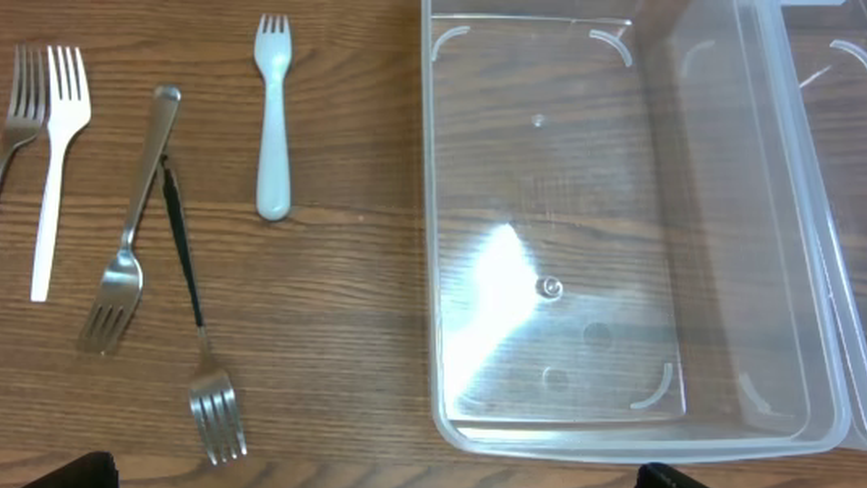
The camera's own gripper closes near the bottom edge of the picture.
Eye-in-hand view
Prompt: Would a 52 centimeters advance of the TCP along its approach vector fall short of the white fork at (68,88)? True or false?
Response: False.

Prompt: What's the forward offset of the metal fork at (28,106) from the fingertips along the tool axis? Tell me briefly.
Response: Roughly 30.1 centimeters ahead of the tips.

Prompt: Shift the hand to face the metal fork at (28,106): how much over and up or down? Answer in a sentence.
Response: That's 23.6 centimeters to the left and 3.1 centimeters up.

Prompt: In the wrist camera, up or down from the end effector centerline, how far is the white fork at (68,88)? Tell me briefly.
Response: Target offset 4.1 centimeters up.

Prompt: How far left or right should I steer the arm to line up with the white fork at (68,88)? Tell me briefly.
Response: 21.1 centimeters to the left.

